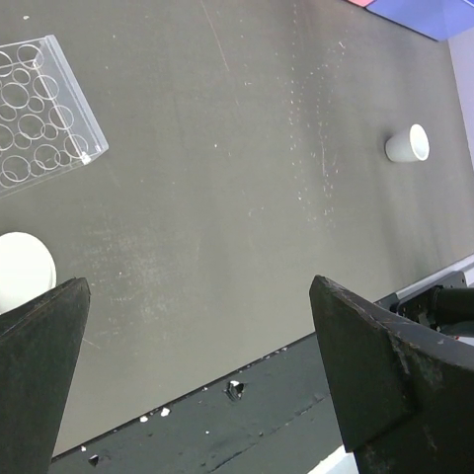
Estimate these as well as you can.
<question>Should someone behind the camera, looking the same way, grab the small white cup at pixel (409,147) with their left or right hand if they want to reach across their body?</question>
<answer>Left.</answer>
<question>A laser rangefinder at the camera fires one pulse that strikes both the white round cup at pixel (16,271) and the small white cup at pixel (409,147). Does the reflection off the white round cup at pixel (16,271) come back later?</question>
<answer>No.</answer>
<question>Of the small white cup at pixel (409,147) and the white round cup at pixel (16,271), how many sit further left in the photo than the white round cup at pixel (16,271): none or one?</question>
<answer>None.</answer>
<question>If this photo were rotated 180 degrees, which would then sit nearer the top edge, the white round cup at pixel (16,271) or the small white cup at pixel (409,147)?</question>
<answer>The white round cup.</answer>
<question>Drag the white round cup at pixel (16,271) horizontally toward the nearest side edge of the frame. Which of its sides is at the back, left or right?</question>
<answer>Right.</answer>
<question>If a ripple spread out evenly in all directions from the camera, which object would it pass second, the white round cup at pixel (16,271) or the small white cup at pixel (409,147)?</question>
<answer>The small white cup.</answer>
